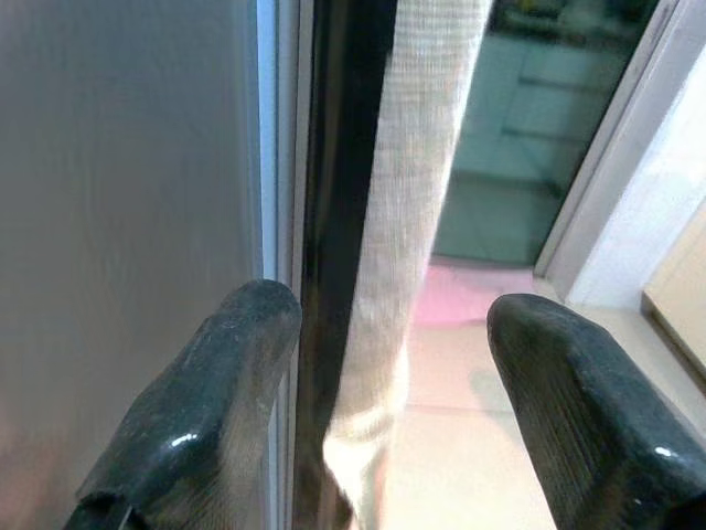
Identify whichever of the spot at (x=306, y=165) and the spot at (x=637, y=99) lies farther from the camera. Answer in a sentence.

Between the spot at (x=306, y=165) and the spot at (x=637, y=99), the greater distance from the camera belongs to the spot at (x=637, y=99).

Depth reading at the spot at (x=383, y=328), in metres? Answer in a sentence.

The spot at (x=383, y=328) appears at a camera distance of 0.13 m.

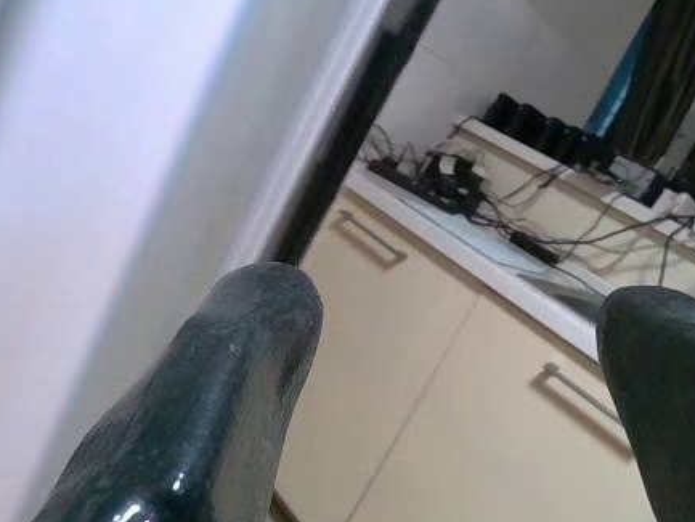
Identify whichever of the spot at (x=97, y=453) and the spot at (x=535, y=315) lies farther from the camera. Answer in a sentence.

Between the spot at (x=97, y=453) and the spot at (x=535, y=315), the greater distance from the camera belongs to the spot at (x=535, y=315).

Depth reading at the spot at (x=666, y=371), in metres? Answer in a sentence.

The spot at (x=666, y=371) appears at a camera distance of 0.08 m.

